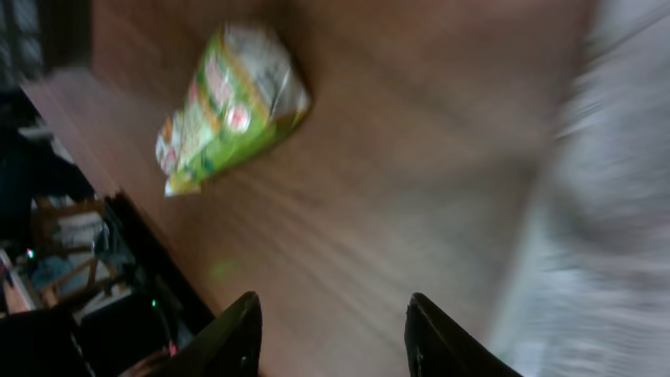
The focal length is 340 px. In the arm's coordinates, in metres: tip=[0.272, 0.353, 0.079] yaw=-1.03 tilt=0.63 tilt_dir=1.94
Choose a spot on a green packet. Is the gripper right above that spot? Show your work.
Green packet: pixel (247, 97)
Going straight down, the gripper lands at: (440, 211)
Offset right in the picture ≈ -0.089 m
Offset up in the picture ≈ 0.051 m
Picture right, in the arm's axes = (cos(yaw), sin(yaw)) = (cos(-1.03), sin(-1.03)) = (0.515, -0.857)
Picture up, in the arm's axes = (-sin(yaw), cos(yaw)) = (0.857, 0.515)
Move = offset right × picture right + offset up × picture up = -0.089 × (0.515, -0.857) + 0.051 × (0.857, 0.515) = (-0.002, 0.103) m
Target = tip + move = (0.272, 0.353) + (-0.002, 0.103) = (0.270, 0.456) m
Distance to move = √((-0.002)² + 0.103²) = 0.103 m
Lined up (within 0.02 m)? 0.103 ≥ 0.02, so no
